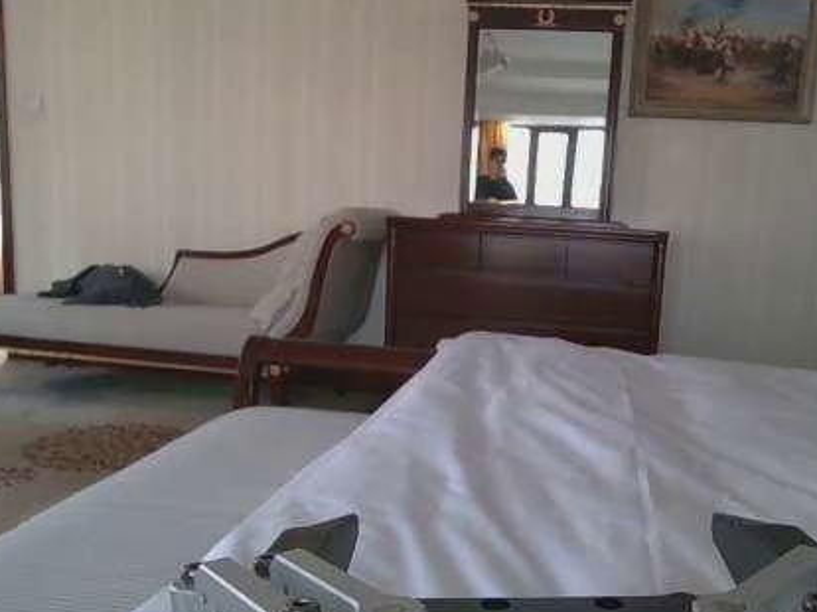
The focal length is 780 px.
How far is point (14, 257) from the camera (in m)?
4.048
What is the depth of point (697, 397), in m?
1.264
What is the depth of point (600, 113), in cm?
353.5
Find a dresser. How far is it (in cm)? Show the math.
Pixel: (525, 279)
Edge pixels: (387, 285), (662, 285)
Span in the image = 662 - 387 = 275 px
True span ≈ 115.0 cm
Distance = focal length * true span / span in the image = 780 * 115.0 / 275 = 326.2 cm
